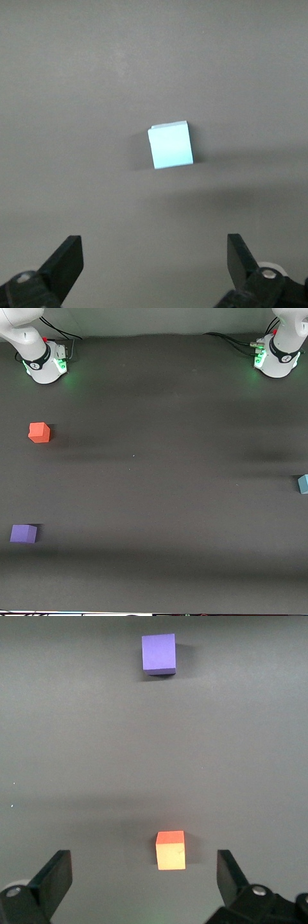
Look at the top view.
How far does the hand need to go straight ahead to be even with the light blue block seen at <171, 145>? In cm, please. Along the gripper's pointing direction, the light blue block seen at <171, 145> lies ahead of the fingertips by 20.5 cm.
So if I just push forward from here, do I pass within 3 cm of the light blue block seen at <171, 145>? No
